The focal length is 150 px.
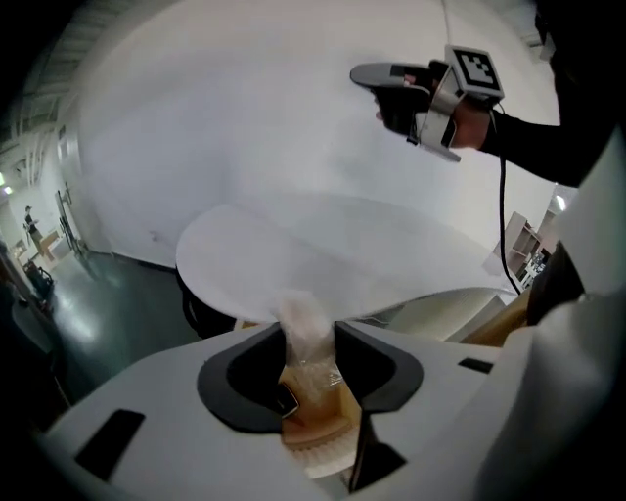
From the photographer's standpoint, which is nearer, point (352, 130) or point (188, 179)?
point (352, 130)

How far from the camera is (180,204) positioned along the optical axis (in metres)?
0.672

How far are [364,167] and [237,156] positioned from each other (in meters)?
0.561

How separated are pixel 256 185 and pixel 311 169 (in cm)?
26.0

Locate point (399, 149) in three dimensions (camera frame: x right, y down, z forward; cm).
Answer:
(38.0, -43.7, 50.2)

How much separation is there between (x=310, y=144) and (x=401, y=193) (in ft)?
1.525

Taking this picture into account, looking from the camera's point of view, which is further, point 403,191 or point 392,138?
point 403,191

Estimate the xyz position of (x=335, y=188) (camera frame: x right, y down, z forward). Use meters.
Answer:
(0.107, -0.279, 0.621)

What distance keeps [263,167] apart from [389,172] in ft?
1.825

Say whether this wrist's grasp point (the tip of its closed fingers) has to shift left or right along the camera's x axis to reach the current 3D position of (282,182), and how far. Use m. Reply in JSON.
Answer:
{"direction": "left", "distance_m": 0.136}

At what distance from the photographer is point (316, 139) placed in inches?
20.20

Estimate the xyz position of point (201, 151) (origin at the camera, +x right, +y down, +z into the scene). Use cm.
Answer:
(-51.4, -47.3, 52.3)

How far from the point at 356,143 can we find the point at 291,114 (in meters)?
0.284

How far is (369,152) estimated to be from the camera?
1.722 ft

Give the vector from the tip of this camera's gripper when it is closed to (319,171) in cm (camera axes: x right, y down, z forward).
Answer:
(2.9, -39.4, 47.7)

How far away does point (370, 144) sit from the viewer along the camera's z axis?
1.664ft

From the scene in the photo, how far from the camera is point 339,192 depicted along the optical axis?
62.8 centimetres

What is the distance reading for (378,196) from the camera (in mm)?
625

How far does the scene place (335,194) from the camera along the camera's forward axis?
2.063ft

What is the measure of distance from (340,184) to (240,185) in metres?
0.468

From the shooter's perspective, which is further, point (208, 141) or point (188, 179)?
point (188, 179)

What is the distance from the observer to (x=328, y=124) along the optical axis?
0.478m

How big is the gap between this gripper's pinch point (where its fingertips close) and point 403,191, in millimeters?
729

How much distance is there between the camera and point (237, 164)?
573 mm
